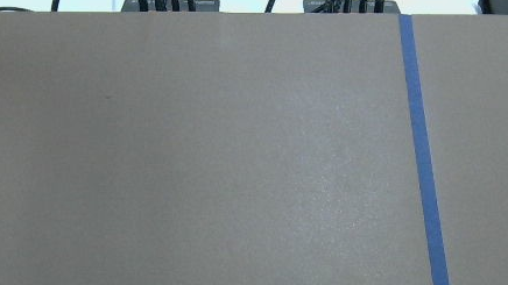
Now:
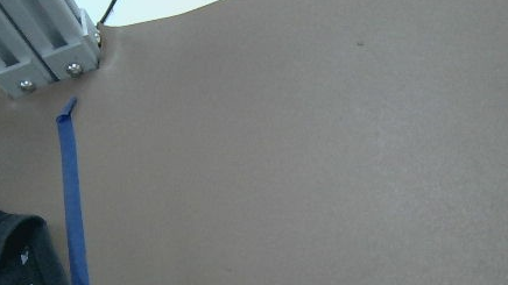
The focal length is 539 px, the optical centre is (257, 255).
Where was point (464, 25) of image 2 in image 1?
[192, 110]
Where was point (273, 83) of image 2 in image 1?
[28, 103]
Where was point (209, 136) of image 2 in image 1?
out of view
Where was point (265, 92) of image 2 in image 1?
[17, 109]
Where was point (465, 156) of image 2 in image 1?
[133, 218]
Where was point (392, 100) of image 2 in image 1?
[106, 153]
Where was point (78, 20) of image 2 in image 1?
out of view
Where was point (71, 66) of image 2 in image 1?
out of view
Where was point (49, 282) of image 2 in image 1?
out of view
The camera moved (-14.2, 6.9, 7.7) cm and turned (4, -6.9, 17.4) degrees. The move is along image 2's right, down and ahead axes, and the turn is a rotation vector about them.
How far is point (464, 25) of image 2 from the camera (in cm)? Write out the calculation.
In image 1: (192, 110)
Lens distortion: small
With the camera's turn undone = (192, 110) rotated by (-4, 6.9, -17.4) degrees = (223, 166)
Disparity in x = 223 − 464 = -241 px
Pixels from centre = 223 − 257 = -34 px
Depth = (focal length × move right − pixels from centre × move ahead) ÷ disparity = (539 × (-14.2) − (-34) × 7.7) ÷ (-241) = (-7653.8 − (-261.8)) ÷ (-241) = -7392 ÷ (-241) = 30.7 cm
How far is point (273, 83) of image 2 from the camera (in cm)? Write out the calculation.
In image 1: (28, 103)
Lens distortion: small
With the camera's turn undone = (28, 103) rotated by (-4, 6.9, -17.4) degrees = (76, 209)
Disparity in x = 76 − 273 = -197 px
Pixels from centre = 76 − 257 = -181 px
Depth = (focal length × move right − pixels from centre × move ahead) ÷ disparity = (539 × (-14.2) − (-181) × 7.7) ÷ (-197) = (-7653.8 − (-1393.7)) ÷ (-197) = -6260.1 ÷ (-197) = 31.8 cm
